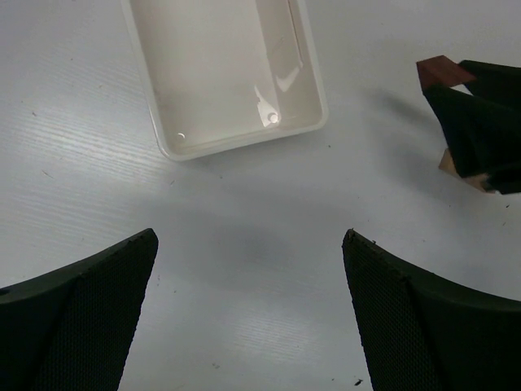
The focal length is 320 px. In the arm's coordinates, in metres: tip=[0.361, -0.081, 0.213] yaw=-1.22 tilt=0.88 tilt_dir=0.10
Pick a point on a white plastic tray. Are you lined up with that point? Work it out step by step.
White plastic tray: pixel (229, 67)
Spot straight below the gripper: (201, 206)
Gap right in the image ≈ 0.027 m
Gap up in the image ≈ 0.148 m
Image right, in the arm's axes = (cos(yaw), sin(yaw)) = (cos(-1.22), sin(-1.22)) = (0.344, -0.939)
Image up, in the arm's axes = (-sin(yaw), cos(yaw)) = (0.939, 0.344)
Move = gap right * image right + gap up * image up = 0.027 * (0.344, -0.939) + 0.148 * (0.939, 0.344) = (0.148, 0.026) m
New position = tip + move = (0.361, -0.081) + (0.148, 0.026) = (0.509, -0.055) m
Length of the move = sqrt(0.148^2 + 0.026^2) = 0.150 m
Lined up (within 0.02 m)? 0.150 >= 0.02, so no
